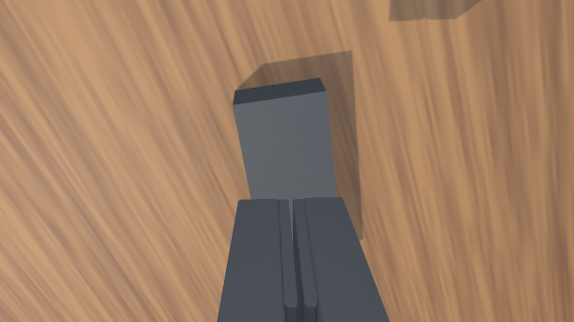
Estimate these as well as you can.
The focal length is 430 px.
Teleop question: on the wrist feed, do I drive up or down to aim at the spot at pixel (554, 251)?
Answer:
Move the hand down.
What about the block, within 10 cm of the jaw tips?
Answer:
yes
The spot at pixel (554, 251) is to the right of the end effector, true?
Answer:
yes
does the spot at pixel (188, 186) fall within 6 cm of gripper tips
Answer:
no
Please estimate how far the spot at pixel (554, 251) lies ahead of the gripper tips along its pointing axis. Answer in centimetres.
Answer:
Around 8.8 cm forward.
